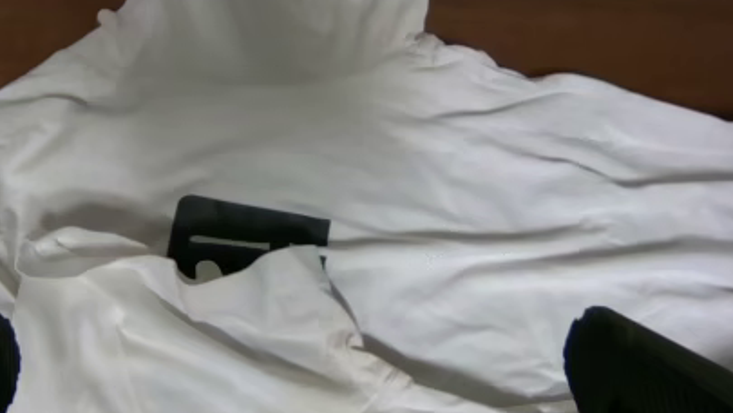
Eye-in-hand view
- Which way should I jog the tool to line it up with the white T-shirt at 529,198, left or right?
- Aligning the TCP with the white T-shirt at 529,198 requires a shift to the right.
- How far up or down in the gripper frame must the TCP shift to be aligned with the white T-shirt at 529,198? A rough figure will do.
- The TCP, moving up or down in the tool frame to center on the white T-shirt at 529,198, needs to go 5 inches down.
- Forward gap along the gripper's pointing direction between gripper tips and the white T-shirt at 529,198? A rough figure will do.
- The gripper's remaining advance to be level with the white T-shirt at 529,198 is 9 inches.
